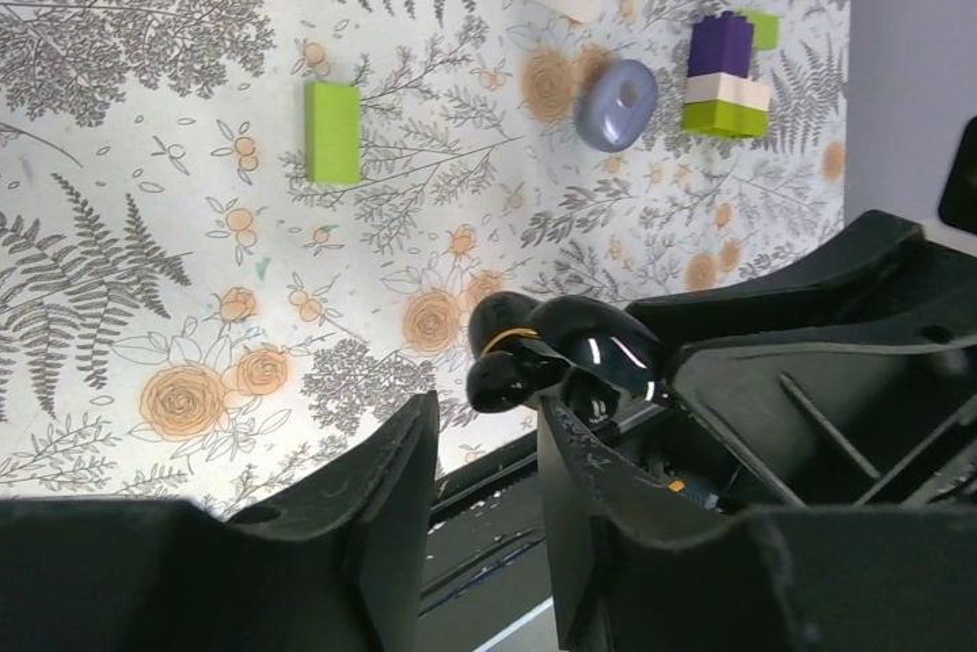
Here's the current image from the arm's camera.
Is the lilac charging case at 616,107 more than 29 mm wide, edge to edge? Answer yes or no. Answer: yes
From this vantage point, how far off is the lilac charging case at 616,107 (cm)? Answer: around 38.7 cm
